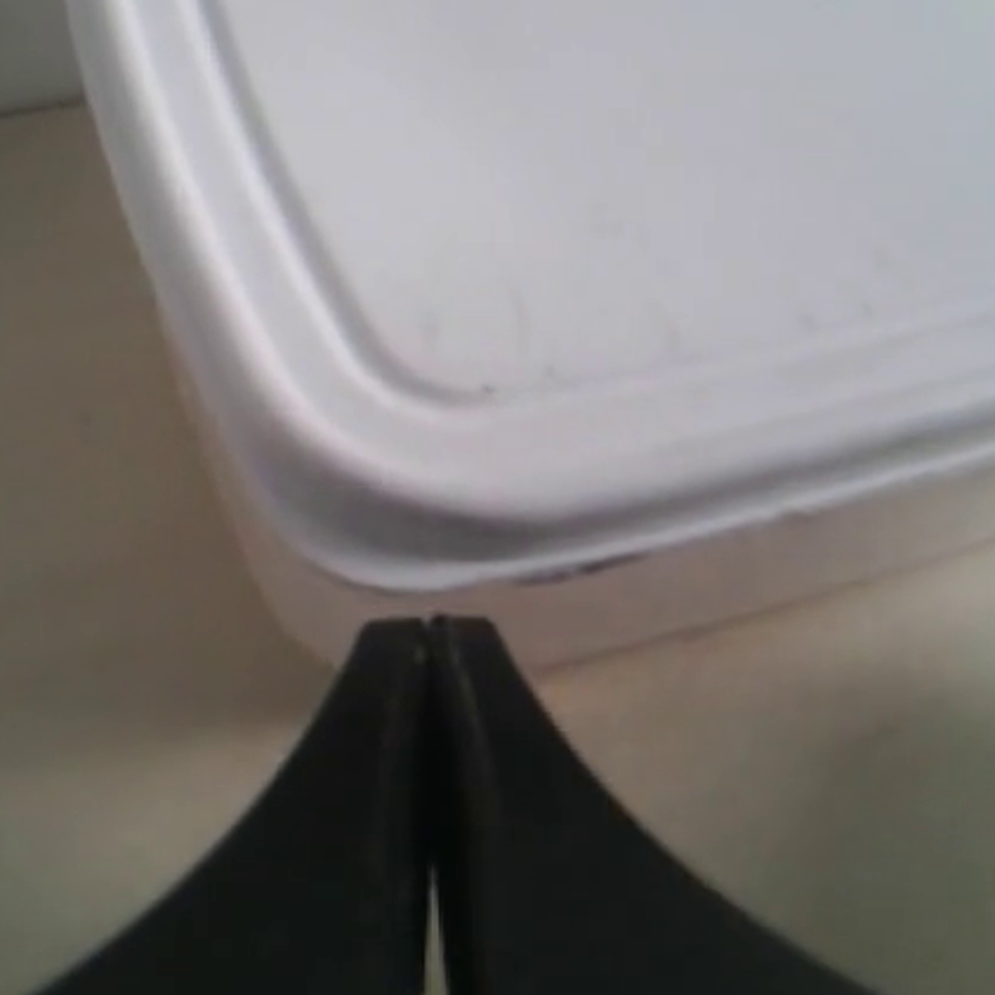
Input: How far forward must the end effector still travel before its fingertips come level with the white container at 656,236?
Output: The forward offset of the white container at 656,236 from the gripper's fingertips along the tool axis is 2.4cm.
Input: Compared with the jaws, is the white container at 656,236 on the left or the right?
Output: Horizontally, the white container at 656,236 is offset from the gripper to the right.
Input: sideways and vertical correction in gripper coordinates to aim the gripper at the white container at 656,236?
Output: To center the white container at 656,236 on the tool axis, the gripper moves 2.5cm right and 4.4cm up.
